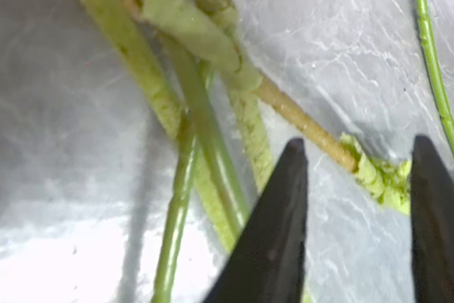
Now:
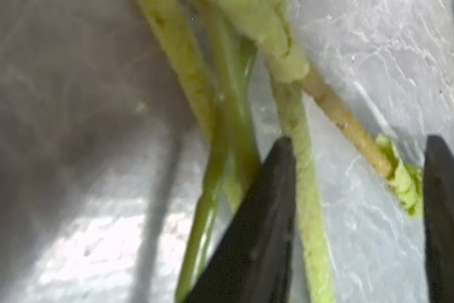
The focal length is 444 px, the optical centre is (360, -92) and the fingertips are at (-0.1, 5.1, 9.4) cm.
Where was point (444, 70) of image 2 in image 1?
[407, 70]
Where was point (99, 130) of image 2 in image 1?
[78, 145]
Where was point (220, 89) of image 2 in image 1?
[185, 103]
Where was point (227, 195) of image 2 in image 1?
[198, 195]
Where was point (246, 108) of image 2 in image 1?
[212, 117]
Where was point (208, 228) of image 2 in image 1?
[180, 224]
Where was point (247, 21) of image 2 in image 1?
[199, 45]
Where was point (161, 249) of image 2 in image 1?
[143, 245]
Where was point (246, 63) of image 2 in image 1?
[206, 78]
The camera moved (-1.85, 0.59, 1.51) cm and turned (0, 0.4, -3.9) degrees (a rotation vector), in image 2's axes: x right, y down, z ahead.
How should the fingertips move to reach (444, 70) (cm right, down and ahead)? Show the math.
In image 1: (407, 70)
Lens distortion: small
Corrected for the turn = (407, 70) rotated by (0, -0.4, 3.9) degrees = (393, 73)
Shift in x = 393 − 444 = -51 px
Pixels from centre = 393 − 360 = 33 px
Depth = (focal length × move right − pixels from centre × move ahead) / shift = (444 × (-1.85) − 33 × 1.51) / (-51) = (-821.4 − 49.83) / (-51) = -871.23 / (-51) = 17.1 cm
Right of the camera ≈ 3.3 cm
Down from the camera ≈ 5.8 cm
From the fingertips = (right, down, depth) − fingertips = (3.3, 5.8, 17.1) − (-0.1, 5.1, 9.4) = (3.4, 0.7, 7.7) cm
Between the fingers? no
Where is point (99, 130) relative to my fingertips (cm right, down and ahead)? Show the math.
In image 1: (78, 145)
Lens distortion: small
Corrected for the turn = (78, 145) rotated by (0, -0.4, 3.9) degrees = (58, 126)
Shift in x = 58 − 99 = -41 px
Pixels from centre = 58 − 360 = -302 px
Depth = (focal length × move right − pixels from centre × move ahead) / shift = (444 × (-1.85) − (-302) × 1.51) / (-41) = (-821.4 − (-456.02)) / (-41) = -365.38 / (-41) = 8.9 cm
Right of the camera ≈ -5.2 cm
Down from the camera ≈ 4.2 cm
From the fingertips = (right, down, depth) − fingertips = (-5.2, 4.2, 8.9) − (-0.1, 5.1, 9.4) = (-5.1, -0.9, -0.5) cm
Between the fingers? no
